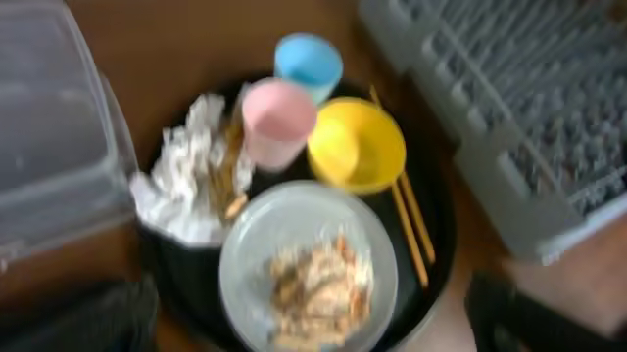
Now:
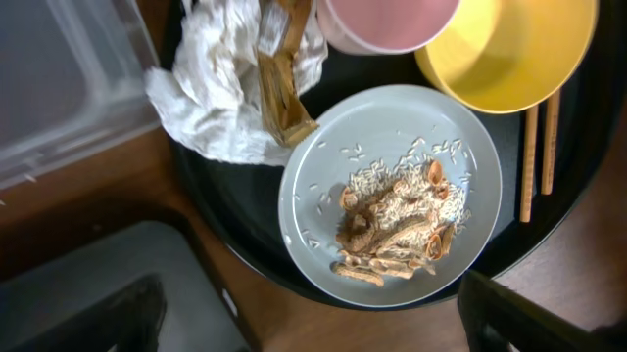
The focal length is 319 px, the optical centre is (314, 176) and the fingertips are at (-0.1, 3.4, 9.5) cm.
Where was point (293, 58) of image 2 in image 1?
[232, 170]
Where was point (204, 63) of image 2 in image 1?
[173, 166]
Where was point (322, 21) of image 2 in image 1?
[250, 150]
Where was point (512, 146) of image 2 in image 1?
[395, 229]
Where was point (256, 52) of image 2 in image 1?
[207, 163]
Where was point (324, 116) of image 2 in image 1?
[253, 205]
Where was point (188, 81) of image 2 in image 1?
[160, 178]
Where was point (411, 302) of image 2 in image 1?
out of view
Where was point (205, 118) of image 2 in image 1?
[168, 204]
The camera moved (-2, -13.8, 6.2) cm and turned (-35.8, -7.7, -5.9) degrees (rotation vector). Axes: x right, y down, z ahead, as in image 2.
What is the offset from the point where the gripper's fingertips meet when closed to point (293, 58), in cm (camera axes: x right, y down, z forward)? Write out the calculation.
Same point in image 1: (232, 170)
Lens distortion: small
Corrected for the turn = (232, 170) rotated by (35.8, 7.7, 5.9) degrees = (276, -69)
Shift in y = -69 − 58 = -127 px
Pixels from centre = -69 − 176 = -245 px
Depth = (focal length × move down − pixels from centre × move ahead) ÷ shift = (319 × (-13.8) − (-245) × 6.2) ÷ (-127) = (-4402.2 − (-1519)) ÷ (-127) = -2883.2 ÷ (-127) = 22.7 cm
Right of the camera = (x − centre x) × depth ÷ focal length = (293 − 314) × 22.7 ÷ 319 = -1.5 cm
Down from the camera = (y − centre y) × depth ÷ focal length = (58 − 176) × 22.7 ÷ 319 = -8.4 cm
Offset = (right, down, depth) − fingertips = (-1.5, -8.4, 22.7) − (-0.1, 3.4, 9.5) = (-1.4, -11.8, 13.2) cm
Between the fingers? no
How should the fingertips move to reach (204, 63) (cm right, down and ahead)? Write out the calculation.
Same point in image 1: (173, 166)
Lens distortion: small
Corrected for the turn = (173, 166) rotated by (35.8, 7.7, 5.9) degrees = (207, -79)
Shift in y = -79 − 63 = -142 px
Pixels from centre = -79 − 176 = -255 px
Depth = (focal length × move down − pixels from centre × move ahead) ÷ shift = (319 × (-13.8) − (-255) × 6.2) ÷ (-142) = (-4402.2 − (-1581)) ÷ (-142) = -2821.2 ÷ (-142) = 19.9 cm
Right of the camera ≈ -6.9 cm
Down from the camera ≈ -7.2 cm
Offset = (right, down, depth) − fingertips = (-6.9, -7.2, 19.9) − (-0.1, 3.4, 9.5) = (-6.8, -10.6, 10.4) cm
Between the fingers? no
